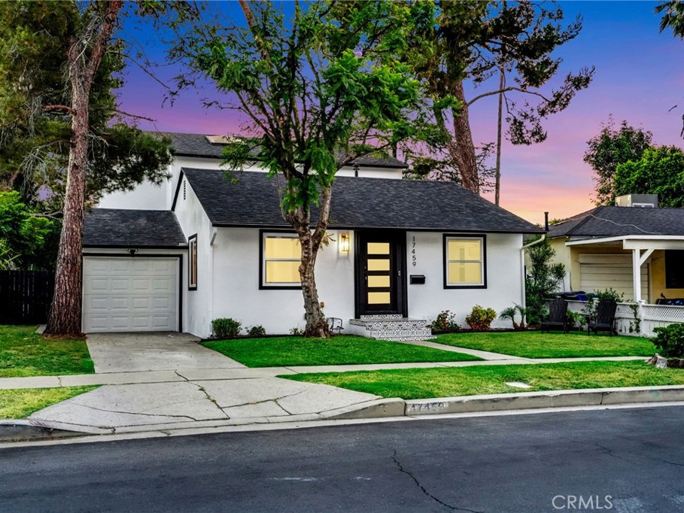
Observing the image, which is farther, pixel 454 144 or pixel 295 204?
pixel 454 144

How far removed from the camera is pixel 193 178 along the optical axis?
19232 millimetres

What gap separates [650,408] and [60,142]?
16.8m

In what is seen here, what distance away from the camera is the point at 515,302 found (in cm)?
1965

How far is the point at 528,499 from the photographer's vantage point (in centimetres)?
470

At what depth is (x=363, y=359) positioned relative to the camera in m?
12.2

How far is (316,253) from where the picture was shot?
1611 centimetres

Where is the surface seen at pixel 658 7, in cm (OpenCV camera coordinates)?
(1767, -1392, 3568)

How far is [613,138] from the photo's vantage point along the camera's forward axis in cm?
4951

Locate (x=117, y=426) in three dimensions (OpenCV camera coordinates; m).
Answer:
(-2.46, 1.87, 6.89)

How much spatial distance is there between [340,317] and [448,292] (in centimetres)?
344

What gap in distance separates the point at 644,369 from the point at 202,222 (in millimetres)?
11646

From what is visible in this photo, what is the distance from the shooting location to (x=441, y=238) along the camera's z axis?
19039mm

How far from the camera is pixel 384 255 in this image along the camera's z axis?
1848 centimetres

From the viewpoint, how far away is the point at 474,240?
19485 millimetres

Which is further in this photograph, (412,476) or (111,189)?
(111,189)

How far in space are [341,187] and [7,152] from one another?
10.2 metres

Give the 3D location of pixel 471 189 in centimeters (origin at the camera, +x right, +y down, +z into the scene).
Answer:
(605, -315, 2974)

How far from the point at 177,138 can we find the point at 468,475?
90.2ft

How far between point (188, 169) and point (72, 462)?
15523 mm

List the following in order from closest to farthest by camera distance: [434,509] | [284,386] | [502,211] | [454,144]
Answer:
[434,509] → [284,386] → [502,211] → [454,144]

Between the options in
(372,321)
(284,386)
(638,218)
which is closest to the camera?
(284,386)

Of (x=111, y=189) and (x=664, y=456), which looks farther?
(x=111, y=189)
